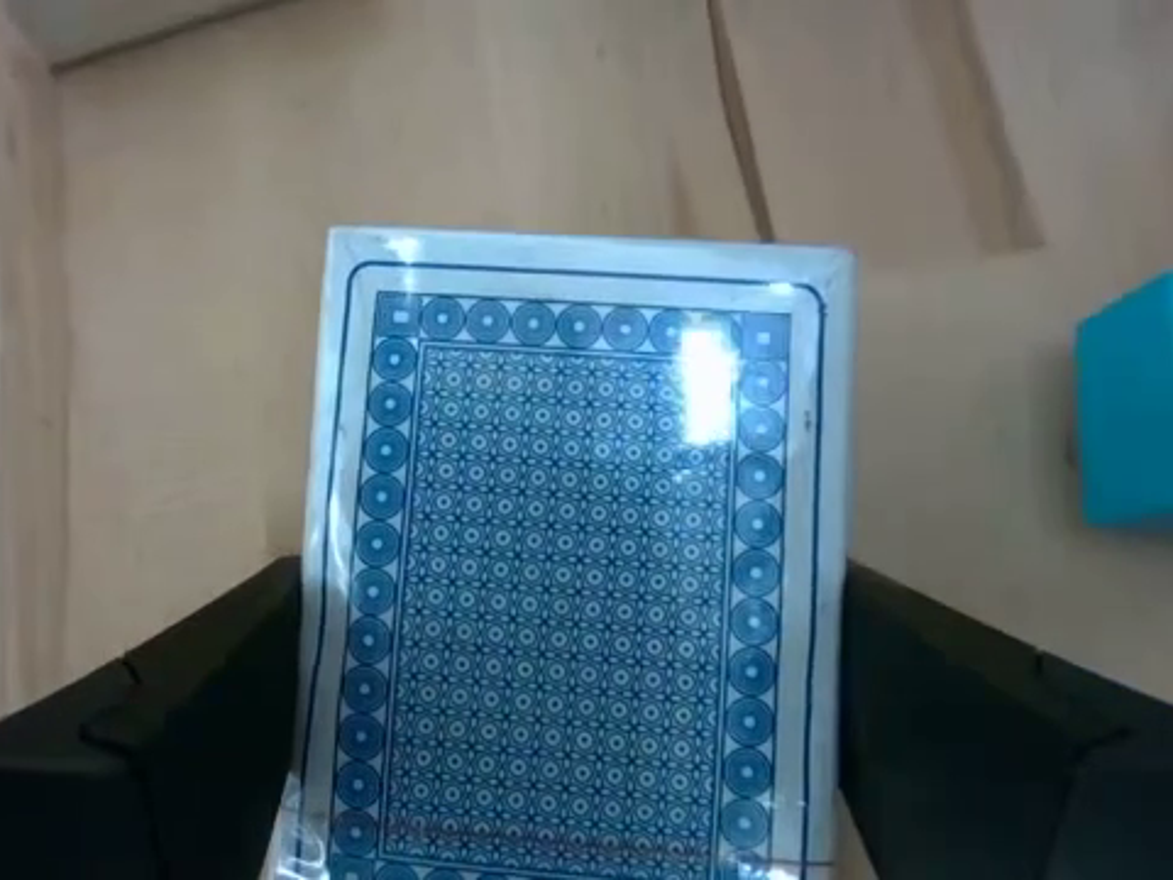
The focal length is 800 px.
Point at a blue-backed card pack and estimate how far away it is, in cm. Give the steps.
Pixel: (565, 575)
Endpoints: (303, 552), (843, 575)
Apparent span = sqrt((843 - 303)^2 + (575 - 552)^2) = 540 px
Actual span ≈ 6.1 cm
Distance from the camera = focal length * actual span / apparent span = 800 * 6.1 / 540 = 9.0 cm
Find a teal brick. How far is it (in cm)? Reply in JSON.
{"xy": [1169, 399], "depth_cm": 9.9}
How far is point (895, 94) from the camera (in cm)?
13.0
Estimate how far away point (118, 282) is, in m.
0.126
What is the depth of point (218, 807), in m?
0.074
